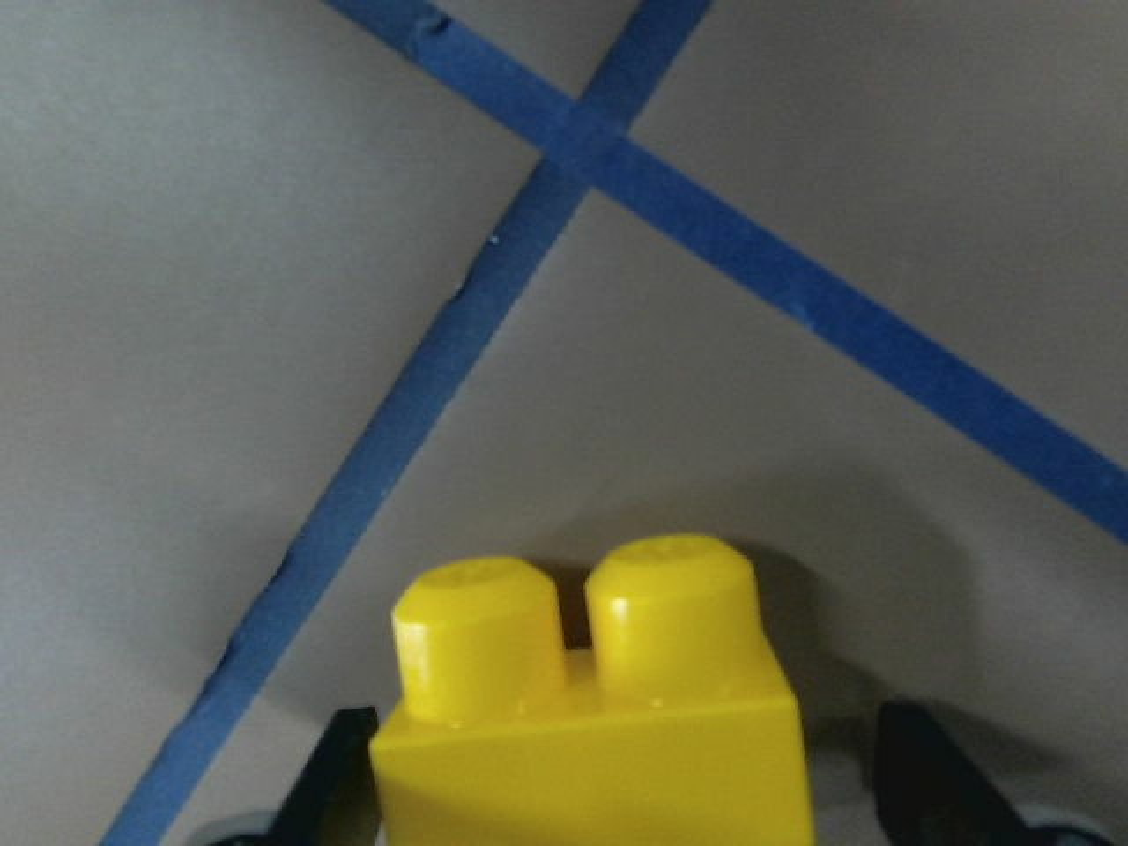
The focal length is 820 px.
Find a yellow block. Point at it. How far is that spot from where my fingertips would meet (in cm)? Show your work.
Where the fingertips would meet: pixel (632, 719), depth: about 16.0 cm
Yellow block: pixel (656, 735), depth: about 11.7 cm
Ahead = object depth - fingertip depth = 11.7 - 16.0 = -4.3 cm
Right of the fingertips: about 0.0 cm
Down from the fingertips: about -1.3 cm
Distance = sqrt(ahead^2 + right^2 + down^2) = sqrt((-4.3)^2 + 0.0^2 + (-1.3)^2) = 4.5 cm
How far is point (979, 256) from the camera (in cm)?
13.7
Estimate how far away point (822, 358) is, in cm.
14.1
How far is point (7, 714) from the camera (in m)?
0.16
